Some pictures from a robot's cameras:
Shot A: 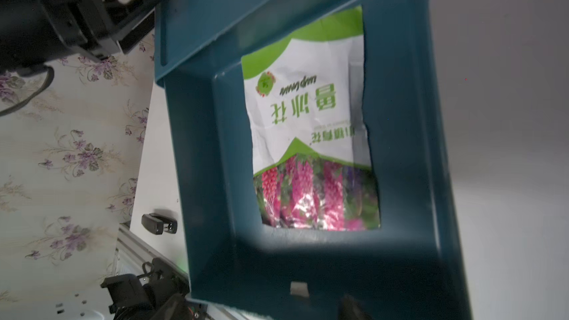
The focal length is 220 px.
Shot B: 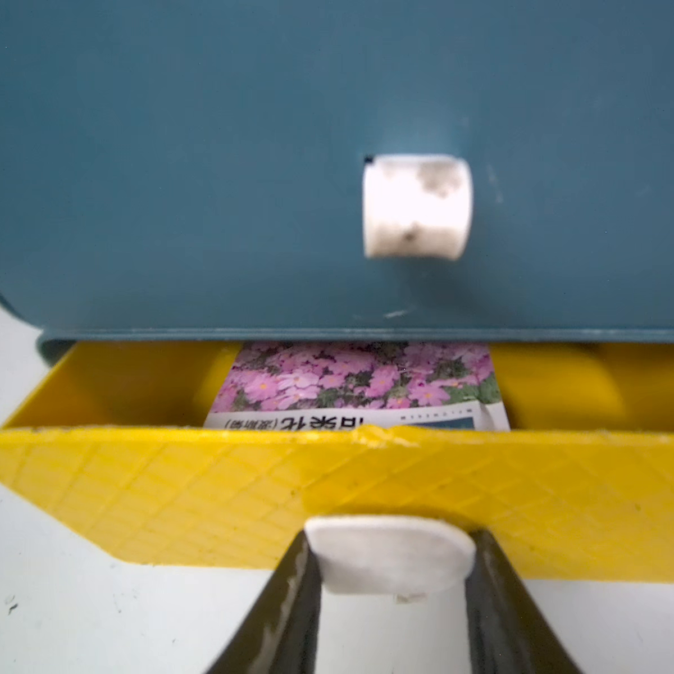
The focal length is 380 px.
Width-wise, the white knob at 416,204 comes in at 1.5 cm.
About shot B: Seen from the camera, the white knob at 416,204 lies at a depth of 5.1 cm.
